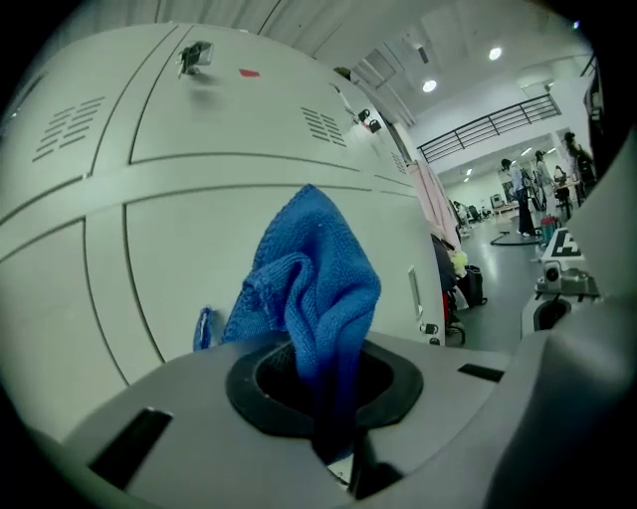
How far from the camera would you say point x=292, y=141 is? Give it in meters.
Roughly 0.134 m.
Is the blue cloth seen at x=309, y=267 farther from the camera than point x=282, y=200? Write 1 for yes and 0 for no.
0
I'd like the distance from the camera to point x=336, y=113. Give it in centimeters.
Close to 20.9 cm.
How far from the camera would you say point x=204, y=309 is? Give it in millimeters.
It's roughly 70 mm from the lens.
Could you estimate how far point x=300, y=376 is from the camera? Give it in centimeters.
Estimated at 6.9 cm.
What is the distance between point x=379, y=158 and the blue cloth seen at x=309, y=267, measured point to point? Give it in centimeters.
Looks like 30.6 cm.
